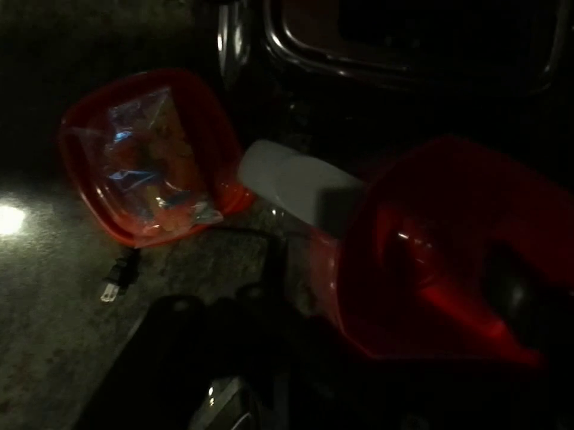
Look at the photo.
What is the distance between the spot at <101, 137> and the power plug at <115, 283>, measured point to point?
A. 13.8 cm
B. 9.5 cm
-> A
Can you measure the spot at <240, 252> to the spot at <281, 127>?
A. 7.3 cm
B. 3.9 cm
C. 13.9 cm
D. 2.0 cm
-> C
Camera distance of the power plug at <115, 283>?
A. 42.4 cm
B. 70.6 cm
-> A
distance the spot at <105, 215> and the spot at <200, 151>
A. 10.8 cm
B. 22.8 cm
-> A
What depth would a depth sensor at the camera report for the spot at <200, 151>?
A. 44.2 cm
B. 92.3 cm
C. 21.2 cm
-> A
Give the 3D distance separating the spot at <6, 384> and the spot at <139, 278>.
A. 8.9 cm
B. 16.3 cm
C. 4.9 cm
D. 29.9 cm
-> B
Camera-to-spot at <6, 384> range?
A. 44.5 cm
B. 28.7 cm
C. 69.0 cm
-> A
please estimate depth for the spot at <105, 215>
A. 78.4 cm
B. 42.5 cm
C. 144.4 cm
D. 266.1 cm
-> B
